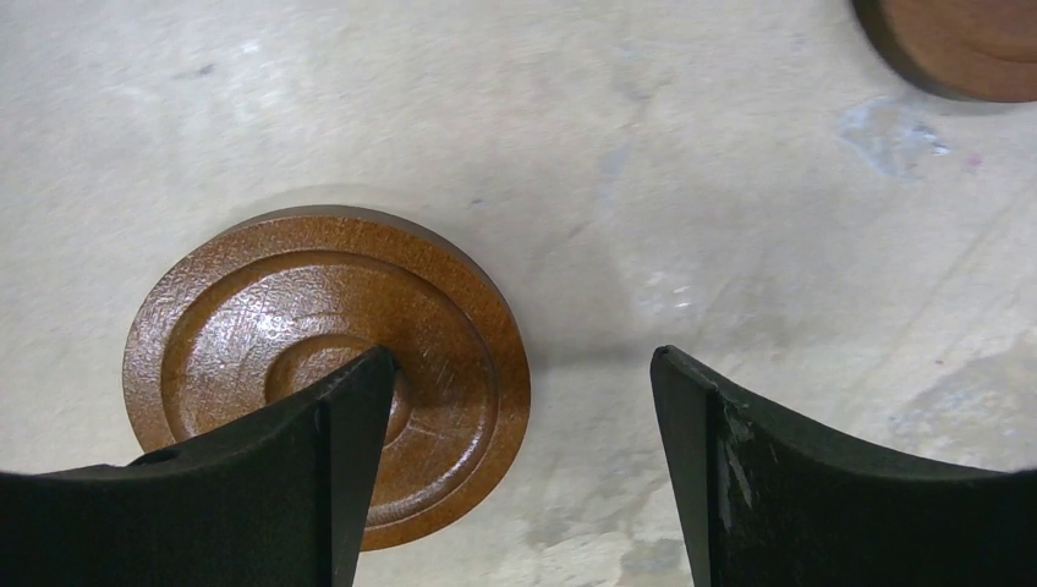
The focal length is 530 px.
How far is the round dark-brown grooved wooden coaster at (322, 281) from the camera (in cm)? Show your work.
Actual size ≈ 10.8 cm
Edges: (159, 281), (518, 445)
Size in the image = sqrt((518 - 159)^2 + (445 - 281)^2) = 395 px
Distance = focal length * actual size / size in the image = 530 * 10.8 / 395 = 14.5 cm
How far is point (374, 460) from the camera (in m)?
0.132
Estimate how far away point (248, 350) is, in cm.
14.4
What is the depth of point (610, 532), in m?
0.196
